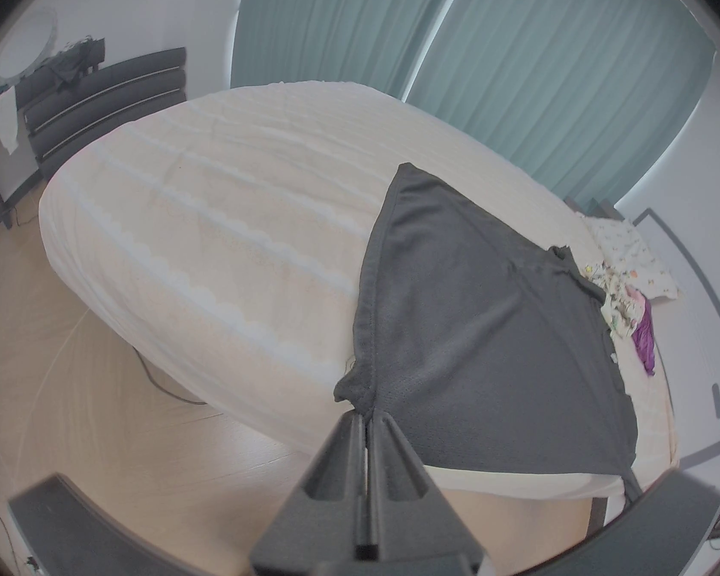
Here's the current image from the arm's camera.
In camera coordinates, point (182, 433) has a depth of 37 centimetres.
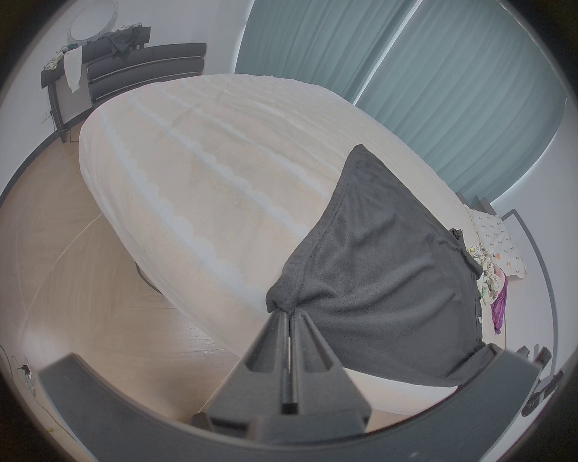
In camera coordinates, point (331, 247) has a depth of 15 centimetres.
